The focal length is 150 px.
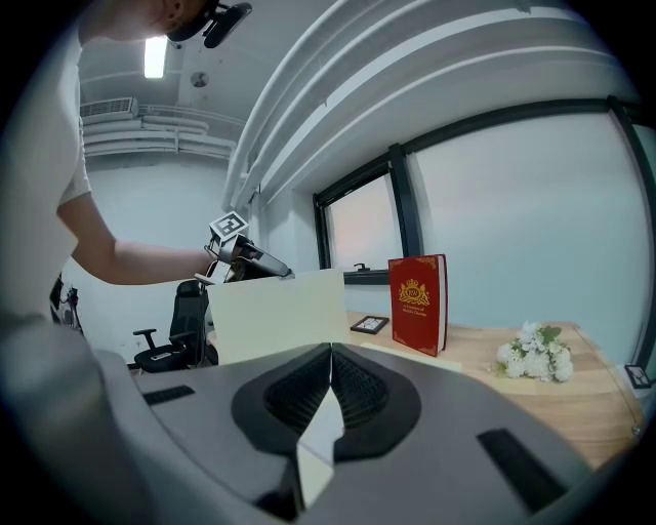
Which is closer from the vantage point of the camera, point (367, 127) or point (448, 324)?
point (448, 324)

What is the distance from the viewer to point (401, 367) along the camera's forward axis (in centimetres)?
6.4

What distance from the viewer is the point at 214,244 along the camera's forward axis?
306 mm

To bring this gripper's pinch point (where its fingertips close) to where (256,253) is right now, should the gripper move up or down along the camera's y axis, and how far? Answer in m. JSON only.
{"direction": "up", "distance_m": 0.077}

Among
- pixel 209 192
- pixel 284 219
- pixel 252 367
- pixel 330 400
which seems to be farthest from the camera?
pixel 209 192

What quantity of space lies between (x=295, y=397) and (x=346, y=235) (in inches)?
53.19

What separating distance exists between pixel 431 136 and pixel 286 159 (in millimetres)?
1141

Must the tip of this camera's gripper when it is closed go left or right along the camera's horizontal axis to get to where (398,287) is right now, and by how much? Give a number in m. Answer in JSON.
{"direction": "right", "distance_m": 0.211}

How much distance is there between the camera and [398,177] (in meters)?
0.881

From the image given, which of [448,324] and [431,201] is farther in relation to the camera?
[431,201]

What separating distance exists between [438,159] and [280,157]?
4.284ft

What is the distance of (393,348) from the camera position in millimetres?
427

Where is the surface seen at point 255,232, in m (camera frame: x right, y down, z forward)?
(-0.884, -0.394, 1.688)

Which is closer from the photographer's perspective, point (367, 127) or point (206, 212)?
point (367, 127)

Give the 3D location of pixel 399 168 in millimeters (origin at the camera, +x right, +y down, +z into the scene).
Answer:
(439, -631, 864)

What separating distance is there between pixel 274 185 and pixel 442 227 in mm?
1653

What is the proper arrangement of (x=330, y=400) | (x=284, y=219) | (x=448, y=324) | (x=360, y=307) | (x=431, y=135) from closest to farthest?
(x=330, y=400) → (x=448, y=324) → (x=431, y=135) → (x=360, y=307) → (x=284, y=219)

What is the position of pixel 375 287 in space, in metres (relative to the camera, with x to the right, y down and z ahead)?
(0.340, 0.167, 1.164)

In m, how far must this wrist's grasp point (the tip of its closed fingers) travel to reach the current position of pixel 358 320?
0.647

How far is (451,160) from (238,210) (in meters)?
2.376

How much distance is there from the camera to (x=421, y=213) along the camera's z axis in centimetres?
88.9

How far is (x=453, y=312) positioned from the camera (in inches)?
30.52

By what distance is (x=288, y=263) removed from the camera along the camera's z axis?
152.4cm

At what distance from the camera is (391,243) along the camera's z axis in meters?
1.062

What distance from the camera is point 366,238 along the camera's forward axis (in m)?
1.214

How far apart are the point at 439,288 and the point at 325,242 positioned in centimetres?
126.0

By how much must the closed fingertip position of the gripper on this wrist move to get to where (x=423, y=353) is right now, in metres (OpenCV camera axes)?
(0.264, 0.190, 0.256)
